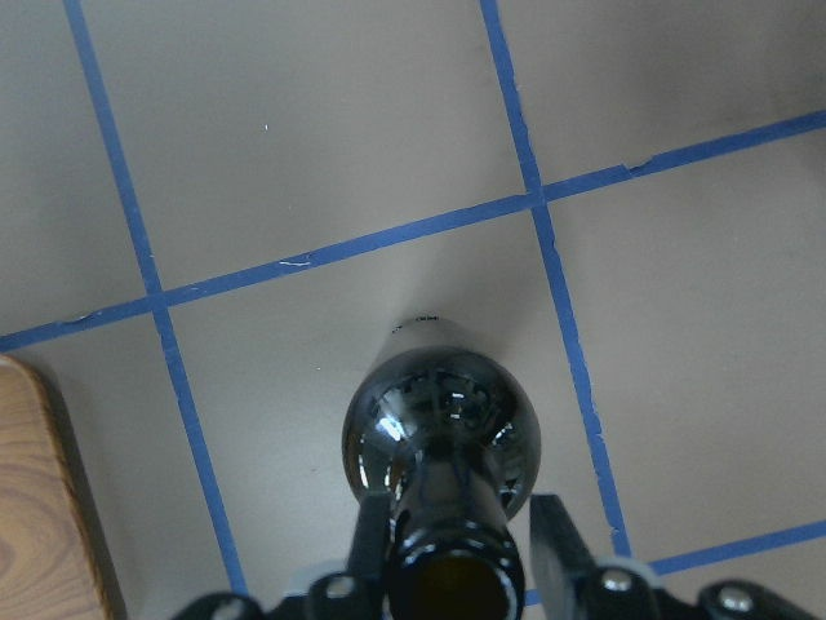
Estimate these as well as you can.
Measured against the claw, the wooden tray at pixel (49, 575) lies left.
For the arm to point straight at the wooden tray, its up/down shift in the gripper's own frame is 14.0 cm down.
